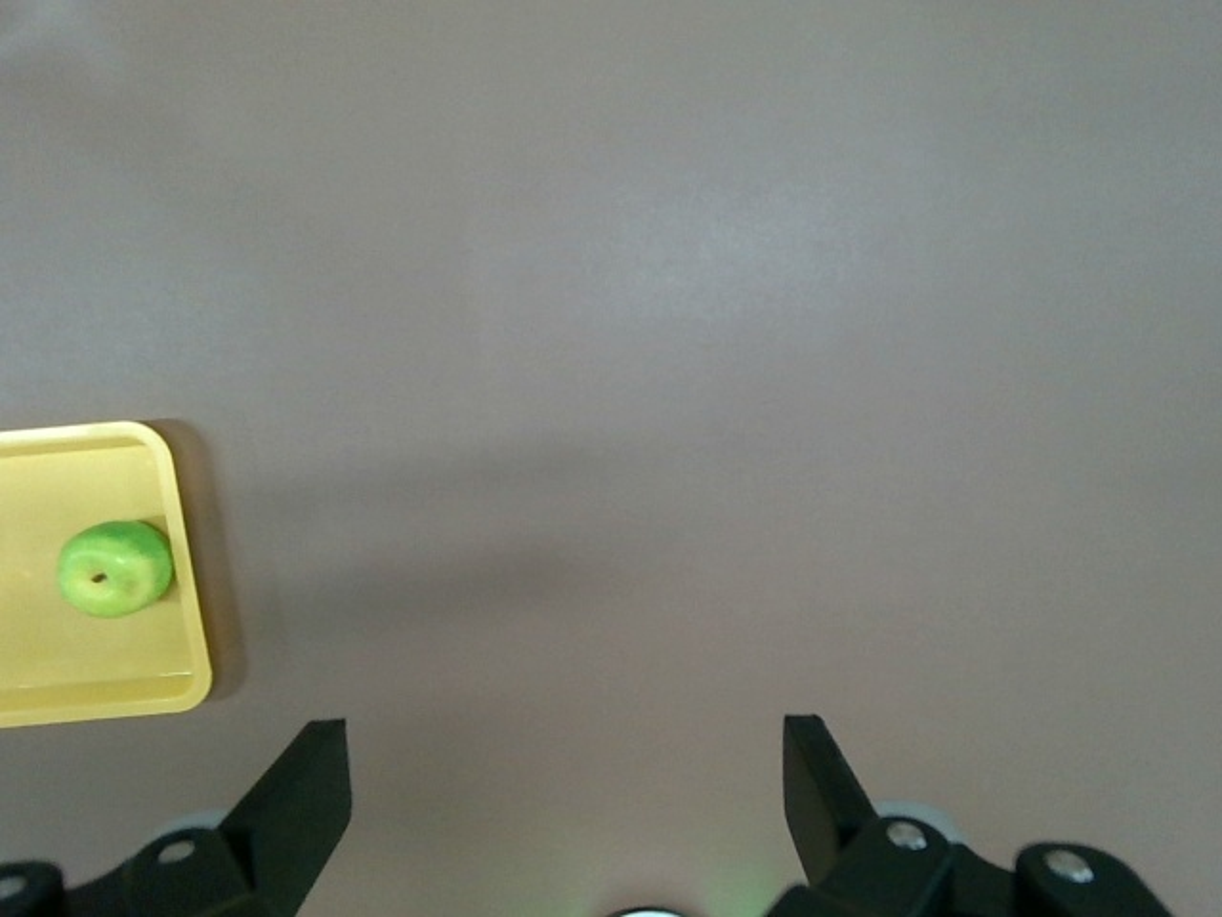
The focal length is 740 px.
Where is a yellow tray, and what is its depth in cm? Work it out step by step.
Position in the image: (69, 478)
Opposite edges: (82, 424), (107, 717)
Apparent size = √((107 − 82)² + (717 − 424)²) = 294 px
Physical size ≈ 26.4 cm
Distance = focal length × physical size / apparent size = 740 × 26.4 / 294 = 66.4 cm
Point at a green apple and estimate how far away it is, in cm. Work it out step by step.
Position in the image: (117, 568)
Opposite edges: (115, 522), (115, 616)
Apparent size = 616 − 522 = 94 px
Physical size ≈ 7.7 cm
Distance = focal length × physical size / apparent size = 740 × 7.7 / 94 = 60.6 cm
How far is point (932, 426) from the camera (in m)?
0.647
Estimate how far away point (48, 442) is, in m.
0.622
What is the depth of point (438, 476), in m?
0.654
